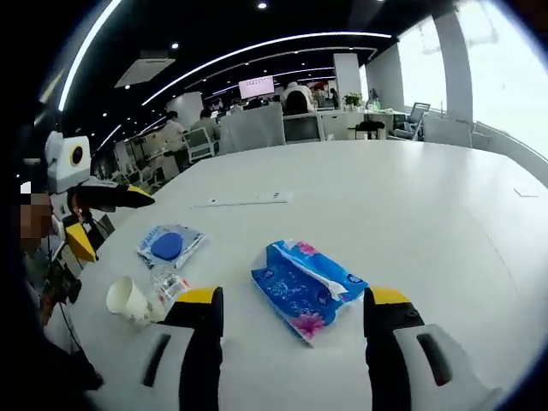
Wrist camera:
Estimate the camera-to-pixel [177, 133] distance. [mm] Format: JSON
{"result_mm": 2622}

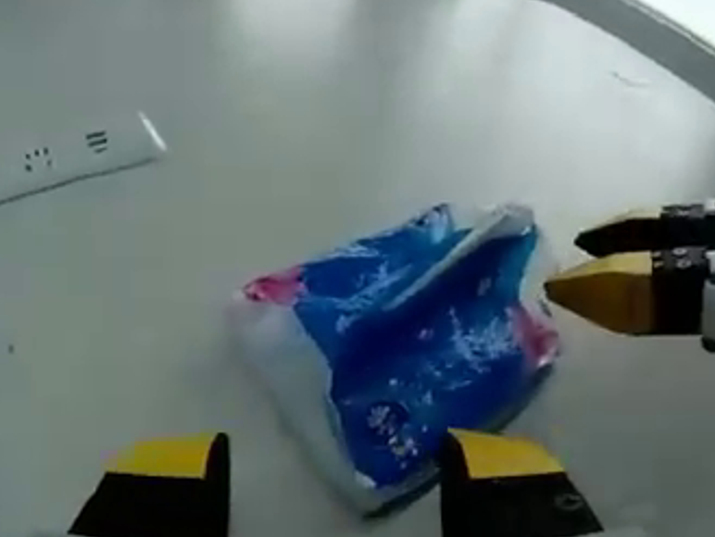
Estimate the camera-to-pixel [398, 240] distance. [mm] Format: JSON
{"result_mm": 188}

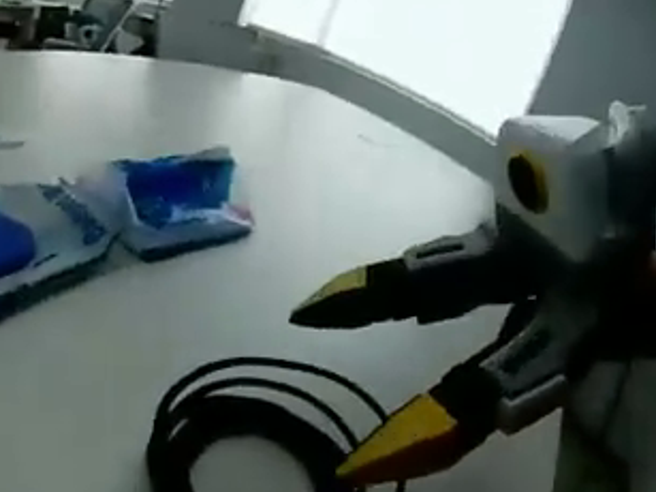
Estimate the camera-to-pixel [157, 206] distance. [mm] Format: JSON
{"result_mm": 330}

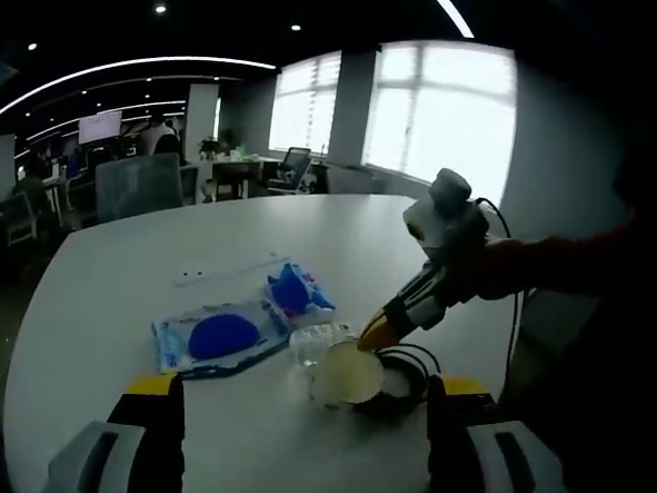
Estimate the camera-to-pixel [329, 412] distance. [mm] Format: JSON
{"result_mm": 248}

